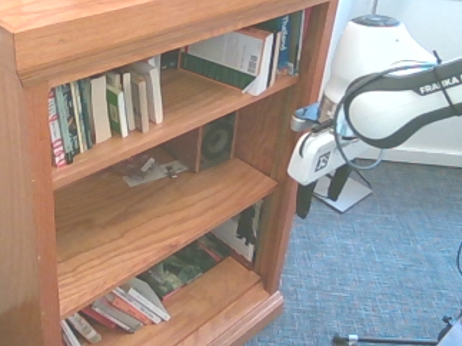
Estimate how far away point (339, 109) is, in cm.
85.3
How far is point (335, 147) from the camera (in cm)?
89.3
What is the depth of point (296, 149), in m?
0.87
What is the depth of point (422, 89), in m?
0.68
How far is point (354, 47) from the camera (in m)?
0.81
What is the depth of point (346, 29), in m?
0.82
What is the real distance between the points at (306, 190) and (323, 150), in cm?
9.0
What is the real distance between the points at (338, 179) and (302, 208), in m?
0.09
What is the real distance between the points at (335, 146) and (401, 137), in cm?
18.1
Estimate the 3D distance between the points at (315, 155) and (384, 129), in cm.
15.1
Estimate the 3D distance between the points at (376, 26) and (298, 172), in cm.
24.1
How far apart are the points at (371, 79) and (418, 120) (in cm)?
7.6
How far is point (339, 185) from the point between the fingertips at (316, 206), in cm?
5.4
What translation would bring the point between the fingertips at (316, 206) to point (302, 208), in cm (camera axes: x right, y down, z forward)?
-3.6, -0.6, -4.1
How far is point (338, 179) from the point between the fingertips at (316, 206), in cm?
5.9
